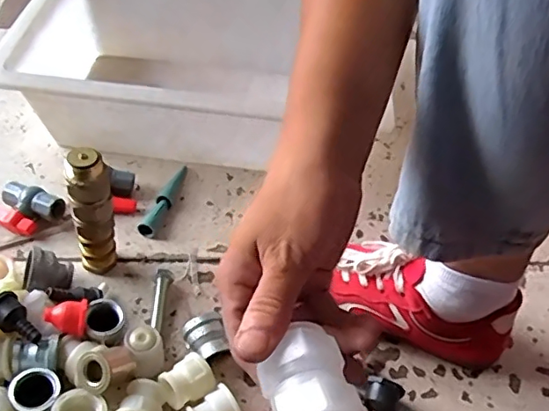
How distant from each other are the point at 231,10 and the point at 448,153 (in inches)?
24.12

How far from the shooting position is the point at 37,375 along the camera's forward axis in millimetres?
438

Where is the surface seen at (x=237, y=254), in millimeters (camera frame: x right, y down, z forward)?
(-20, 26, 289)

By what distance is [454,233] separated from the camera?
1.240ft

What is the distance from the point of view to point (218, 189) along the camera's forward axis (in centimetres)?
68.6

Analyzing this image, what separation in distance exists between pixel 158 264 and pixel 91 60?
417mm

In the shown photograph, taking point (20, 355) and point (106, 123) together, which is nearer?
point (20, 355)

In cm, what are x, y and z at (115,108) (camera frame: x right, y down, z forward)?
(-18.3, -11.1, 62.9)

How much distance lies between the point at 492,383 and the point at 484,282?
13.4 centimetres

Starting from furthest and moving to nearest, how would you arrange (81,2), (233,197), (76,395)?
1. (81,2)
2. (233,197)
3. (76,395)

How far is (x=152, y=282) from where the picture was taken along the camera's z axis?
1.850ft

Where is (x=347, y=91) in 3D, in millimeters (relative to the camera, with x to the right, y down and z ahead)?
(38, -60, 309)

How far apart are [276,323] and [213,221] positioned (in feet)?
1.299

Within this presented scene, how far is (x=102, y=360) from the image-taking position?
17.07 inches

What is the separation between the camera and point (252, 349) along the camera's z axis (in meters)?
0.253

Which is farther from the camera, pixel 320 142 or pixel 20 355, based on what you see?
pixel 20 355

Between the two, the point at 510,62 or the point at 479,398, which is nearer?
the point at 510,62

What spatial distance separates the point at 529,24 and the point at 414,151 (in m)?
0.097

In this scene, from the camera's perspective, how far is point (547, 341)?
594 mm

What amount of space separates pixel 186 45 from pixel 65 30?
181 mm

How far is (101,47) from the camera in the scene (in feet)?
2.756

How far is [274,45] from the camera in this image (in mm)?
868

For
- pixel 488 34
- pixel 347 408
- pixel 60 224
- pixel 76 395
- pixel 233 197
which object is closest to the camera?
pixel 347 408
